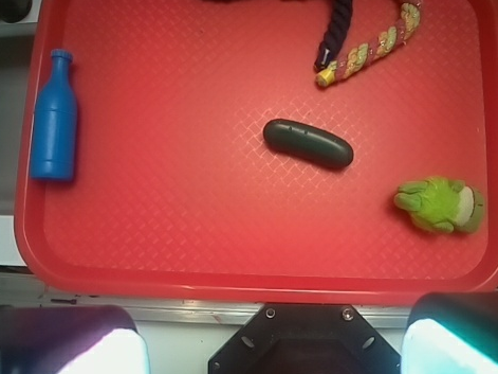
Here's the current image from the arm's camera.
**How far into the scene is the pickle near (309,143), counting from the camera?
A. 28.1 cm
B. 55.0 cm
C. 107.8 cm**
A

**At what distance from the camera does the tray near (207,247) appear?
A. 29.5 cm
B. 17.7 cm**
A

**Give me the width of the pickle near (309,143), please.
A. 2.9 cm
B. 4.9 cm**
A

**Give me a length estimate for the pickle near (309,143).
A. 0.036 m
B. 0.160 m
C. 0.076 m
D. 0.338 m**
C

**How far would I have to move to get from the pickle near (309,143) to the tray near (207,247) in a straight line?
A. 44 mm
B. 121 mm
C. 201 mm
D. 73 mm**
B

